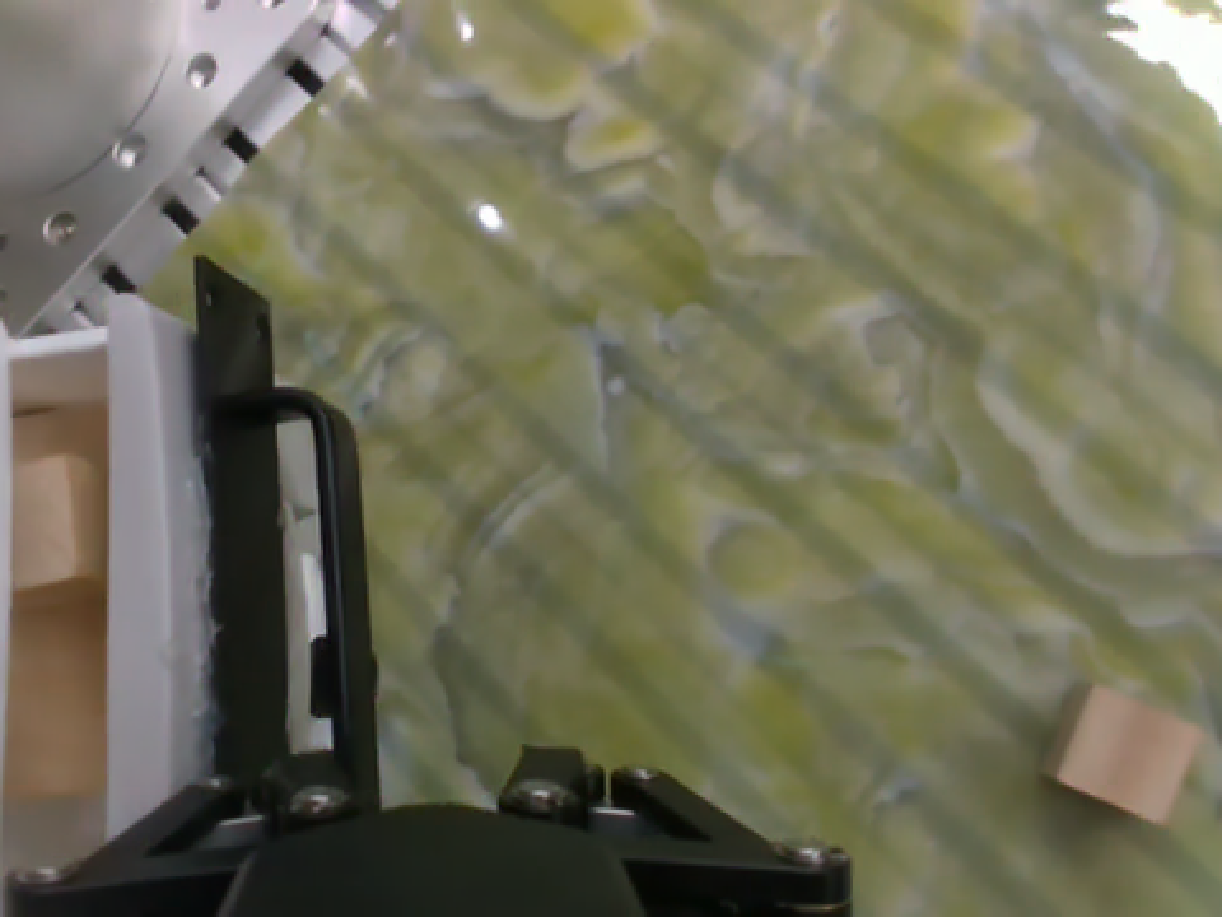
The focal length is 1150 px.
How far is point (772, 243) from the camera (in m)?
0.418
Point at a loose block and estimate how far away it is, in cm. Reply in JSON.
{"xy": [1126, 750], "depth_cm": 33.0}
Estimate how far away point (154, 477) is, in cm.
25.9
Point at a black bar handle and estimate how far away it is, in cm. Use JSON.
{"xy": [347, 574], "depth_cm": 27.3}
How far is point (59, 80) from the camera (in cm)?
47.6
